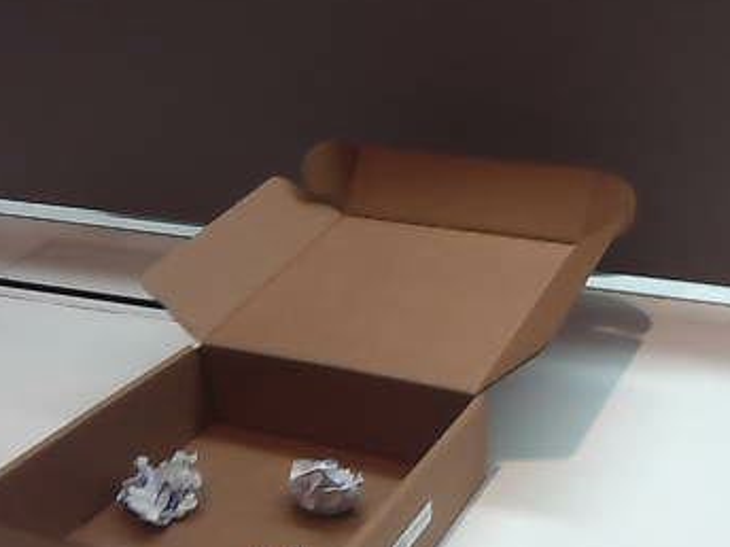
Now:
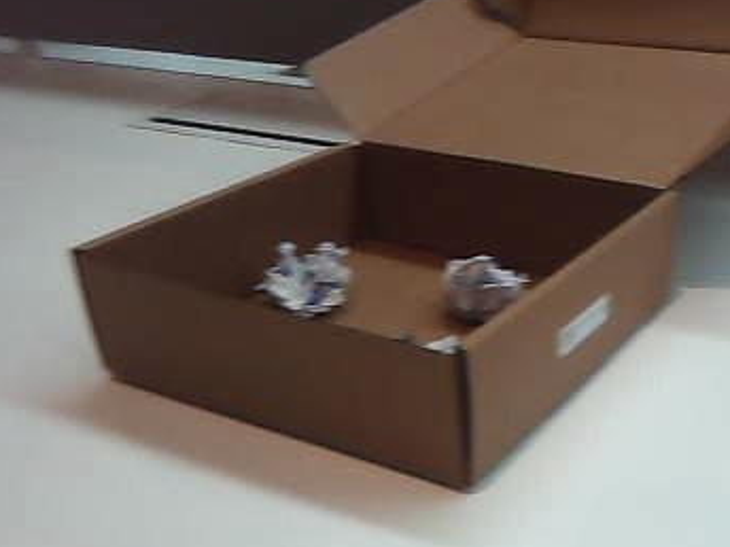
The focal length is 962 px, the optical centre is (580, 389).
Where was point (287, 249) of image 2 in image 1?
[142, 462]
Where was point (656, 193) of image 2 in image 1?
[468, 399]
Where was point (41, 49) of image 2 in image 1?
out of view
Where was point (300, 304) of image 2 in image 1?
[158, 513]
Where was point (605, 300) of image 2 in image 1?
[429, 505]
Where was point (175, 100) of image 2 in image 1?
[6, 253]
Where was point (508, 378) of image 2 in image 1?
out of view
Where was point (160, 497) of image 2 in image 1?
out of view
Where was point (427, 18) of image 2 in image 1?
[257, 209]
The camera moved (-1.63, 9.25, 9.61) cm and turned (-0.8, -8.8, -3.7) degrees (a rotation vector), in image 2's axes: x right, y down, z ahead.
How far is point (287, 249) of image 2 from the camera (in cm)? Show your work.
Match in image 1: (142, 462)
Lens distortion: small
Without the rotation = (142, 462) rotated by (0.8, 8.8, 3.7) degrees = (307, 423)
Parallax in y = 423 - 249 = 174 px
Pixels from centre = 423 - 389 = 34 px
Depth = (focal length · move down - pixels from centre · move ahead) / parallax = (962 · 9.25 - 34 · 9.61) / 174 = (8898.5 - 326.74) / 174 = 8571.76 / 174 = 49.3 cm
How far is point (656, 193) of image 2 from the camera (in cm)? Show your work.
Match in image 1: (468, 399)
Lens distortion: small
Without the rotation = (468, 399) rotated by (0.8, 8.8, 3.7) degrees = (616, 383)
Parallax in y = 383 - 193 = 190 px
Pixels from centre = 383 - 389 = -6 px
Depth = (focal length · move down - pixels from centre · move ahead) / parallax = (962 · 9.25 - (-6) · 9.61) / 190 = (8898.5 - (-57.66)) / 190 = 8956.16 / 190 = 47.1 cm
